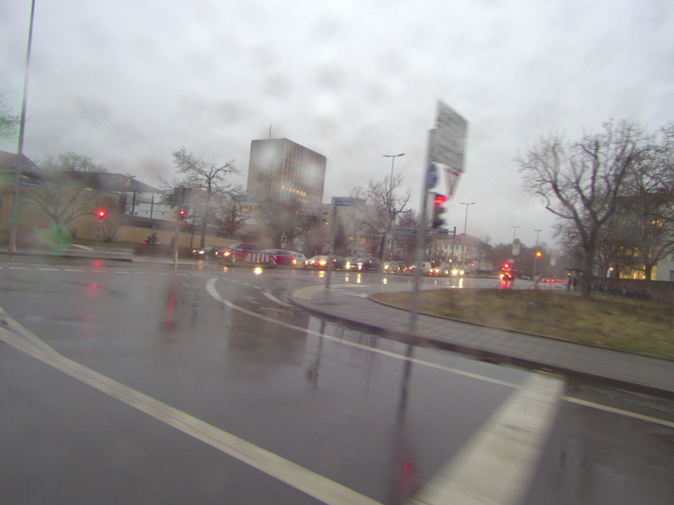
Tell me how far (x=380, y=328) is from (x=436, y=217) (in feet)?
9.32

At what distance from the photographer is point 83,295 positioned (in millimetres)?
9950

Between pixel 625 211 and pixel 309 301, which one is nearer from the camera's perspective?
pixel 309 301

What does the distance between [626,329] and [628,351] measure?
7.22ft

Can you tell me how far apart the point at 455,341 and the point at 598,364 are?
2724 millimetres

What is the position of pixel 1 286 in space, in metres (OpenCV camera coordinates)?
(-7.26, 0.72, 9.34)

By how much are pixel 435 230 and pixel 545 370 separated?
3.83 metres

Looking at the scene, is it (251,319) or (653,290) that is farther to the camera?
(653,290)

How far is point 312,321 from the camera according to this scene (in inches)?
399

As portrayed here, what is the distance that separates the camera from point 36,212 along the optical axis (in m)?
9.72

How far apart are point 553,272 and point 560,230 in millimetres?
22062

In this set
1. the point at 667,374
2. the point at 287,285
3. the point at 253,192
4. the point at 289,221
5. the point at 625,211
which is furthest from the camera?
the point at 289,221

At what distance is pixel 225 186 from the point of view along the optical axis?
54.6 metres

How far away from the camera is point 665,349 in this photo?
30.3 ft

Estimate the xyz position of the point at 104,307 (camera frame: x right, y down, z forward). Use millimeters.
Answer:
(-4773, 1091, 8741)

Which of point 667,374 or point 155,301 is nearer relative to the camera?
point 667,374

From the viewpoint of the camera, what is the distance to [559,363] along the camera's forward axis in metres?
7.55

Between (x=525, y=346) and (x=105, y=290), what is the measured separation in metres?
10.3

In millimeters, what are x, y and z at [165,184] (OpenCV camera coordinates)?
(-20384, -7802, 50711)

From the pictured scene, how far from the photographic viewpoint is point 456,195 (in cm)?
1023

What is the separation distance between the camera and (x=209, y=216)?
52246 millimetres

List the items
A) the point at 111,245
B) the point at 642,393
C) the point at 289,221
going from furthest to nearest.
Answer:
the point at 289,221 > the point at 111,245 > the point at 642,393

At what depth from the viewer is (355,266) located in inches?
1757
